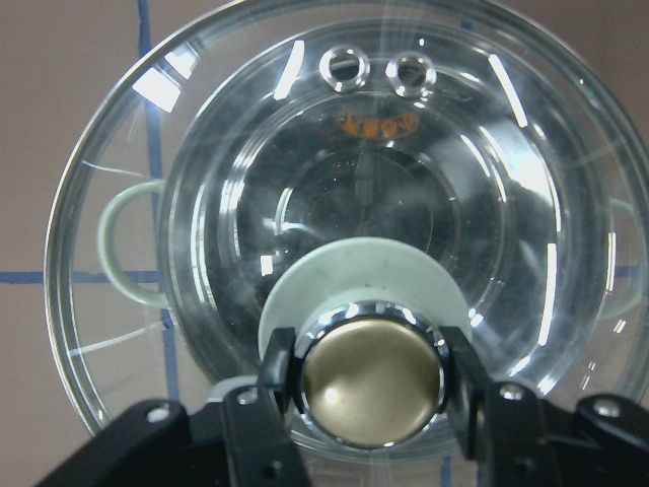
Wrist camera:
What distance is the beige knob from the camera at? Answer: ~130 mm
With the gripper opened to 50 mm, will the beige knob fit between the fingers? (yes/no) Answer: Yes
